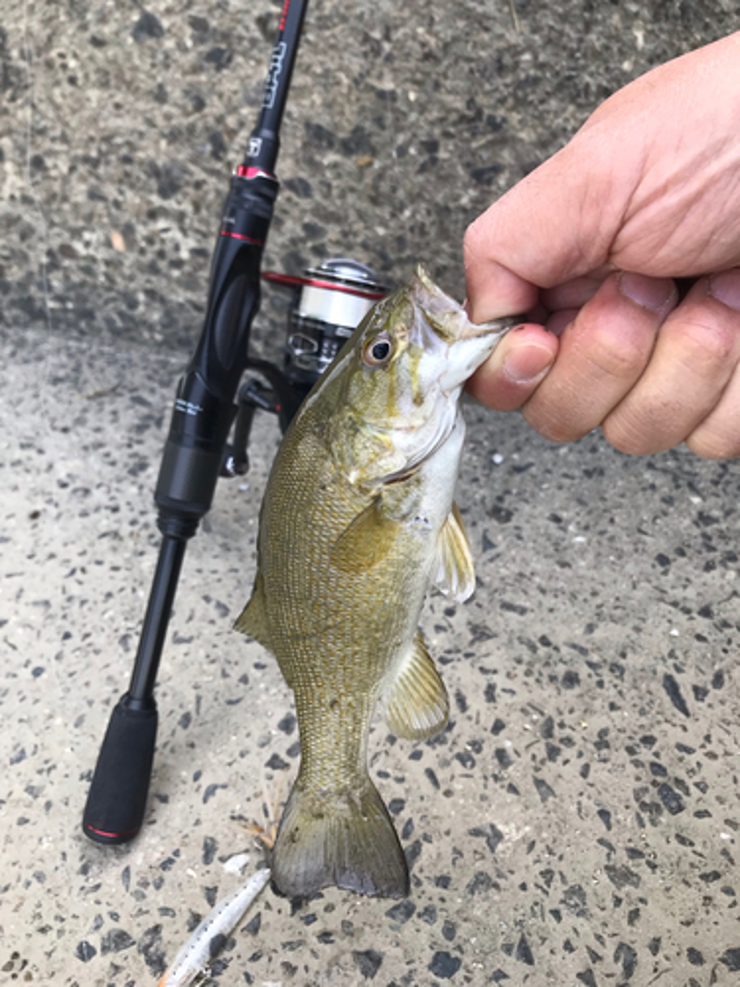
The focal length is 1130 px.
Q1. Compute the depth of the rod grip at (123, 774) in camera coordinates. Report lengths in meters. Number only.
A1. 0.40

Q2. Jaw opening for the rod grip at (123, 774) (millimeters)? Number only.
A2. 19

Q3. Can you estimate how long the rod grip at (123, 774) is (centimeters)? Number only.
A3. 5

